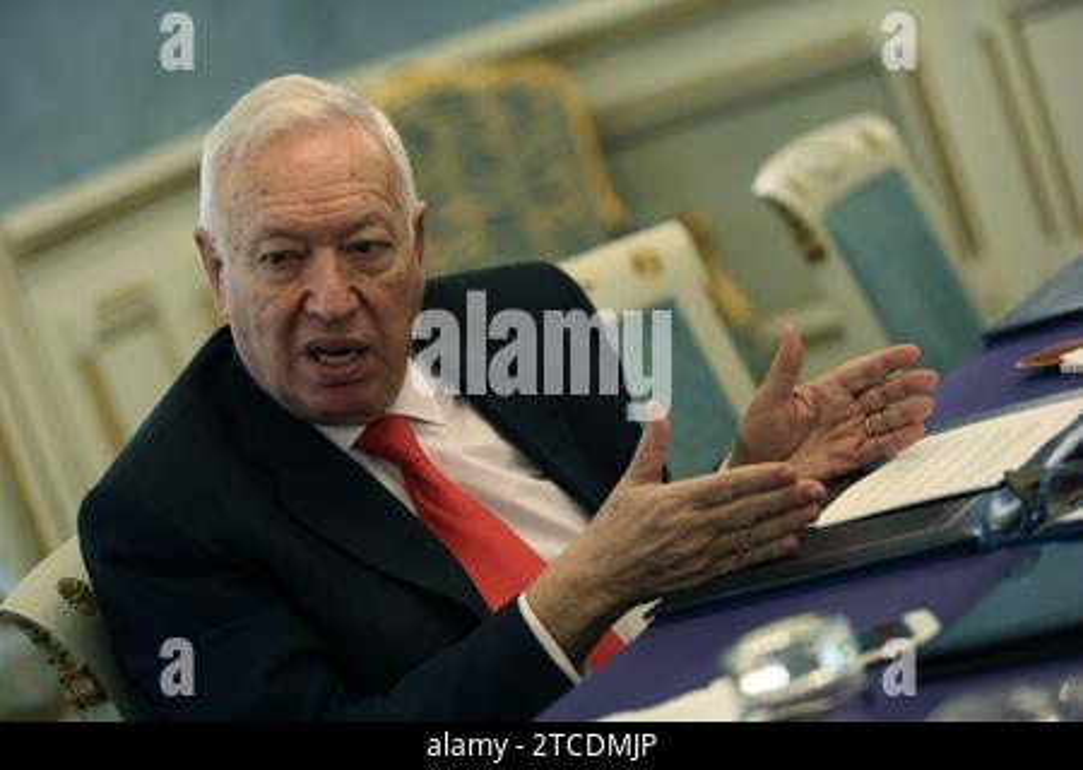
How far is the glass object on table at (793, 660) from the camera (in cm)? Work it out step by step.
Edge pixels: (722, 667), (864, 667)
True span ≈ 7.4 cm
Span in pixels = 864 - 722 = 142 px
Focal length ≈ 4700 px
Depth = focal length · true span / span in pixels = 4700 · 7.4 / 142 = 244.9 cm
